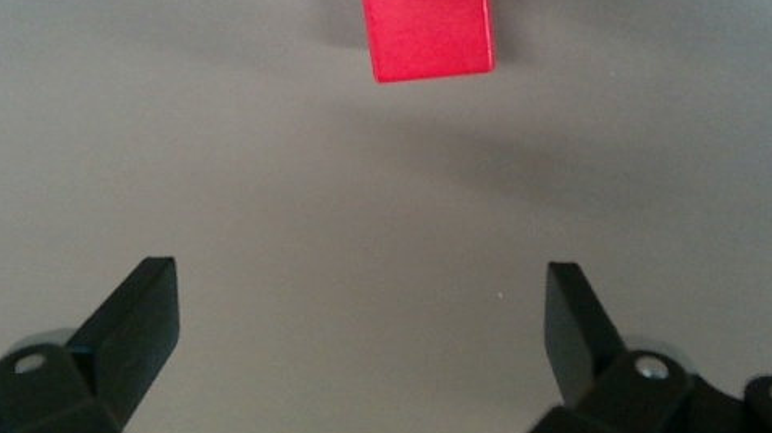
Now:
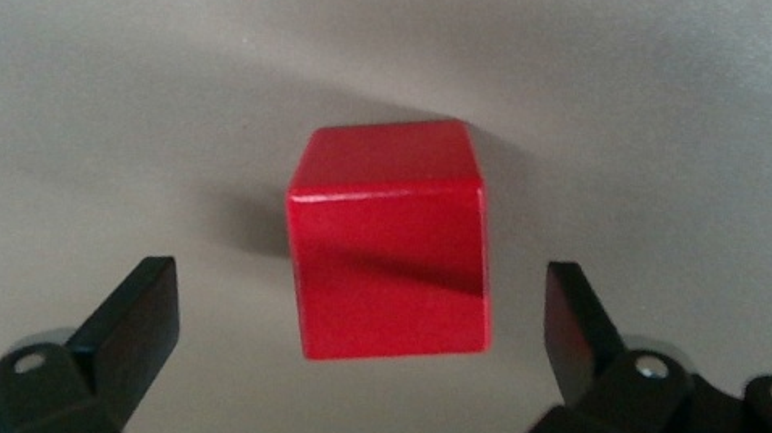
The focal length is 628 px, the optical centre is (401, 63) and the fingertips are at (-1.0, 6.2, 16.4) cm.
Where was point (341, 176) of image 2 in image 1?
out of view
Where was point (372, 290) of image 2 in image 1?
[415, 28]
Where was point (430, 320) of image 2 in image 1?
[453, 48]
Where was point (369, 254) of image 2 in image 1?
[413, 3]
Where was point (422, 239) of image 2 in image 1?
out of view
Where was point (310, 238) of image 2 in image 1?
out of view
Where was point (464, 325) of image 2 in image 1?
[475, 51]
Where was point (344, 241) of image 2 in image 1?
out of view
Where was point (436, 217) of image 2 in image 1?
out of view
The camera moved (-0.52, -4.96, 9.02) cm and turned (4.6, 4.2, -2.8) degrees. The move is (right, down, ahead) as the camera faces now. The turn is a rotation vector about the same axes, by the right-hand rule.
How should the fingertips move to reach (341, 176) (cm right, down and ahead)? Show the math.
Match in image 1: out of view, so can't triangulate
Estimated depth ≈ 15.6 cm
Right of the camera = (x - centre x) · depth / focal length = (341 - 401) · 15.6 / 628 = -1.5 cm
Down from the camera = (y - centre y) · depth / focal length = (176 - 63) · 15.6 / 628 = 2.8 cm
From the fingertips = (right, down, depth) - fingertips = (-1.5, 2.8, 15.6) - (-1.0, 6.2, 16.4) = (-0.5, -3.4, -0.8) cm
Between the fingers? no
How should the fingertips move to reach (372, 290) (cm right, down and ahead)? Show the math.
Match in image 1: (415, 28)
Lens distortion: small
Corrected for the turn = (415, 28) rotated by (-4.6, -4.2, 2.8) degrees = (369, 78)
Shift in y = 78 - 290 = -212 px
Pixels from centre = 78 - 63 = 15 px
Depth = (focal length · move down - pixels from centre · move ahead) / shift = (628 · (-4.96) - 15 · 9.02) / (-212) = (-3114.88 - 135.3) / (-212) = -3250.18 / (-212) = 15.3 cm
Right of the camera = (x - centre x) · depth / focal length = (372 - 401) · 15.3 / 628 = -0.7 cm
Down from the camera = (y - centre y) · depth / focal length = (290 - 63) · 15.3 / 628 = 5.5 cm
From the fingertips = (right, down, depth) - fingertips = (-0.7, 5.5, 15.3) - (-1.0, 6.2, 16.4) = (0.3, -0.7, -1.1) cm
Between the fingers? yes
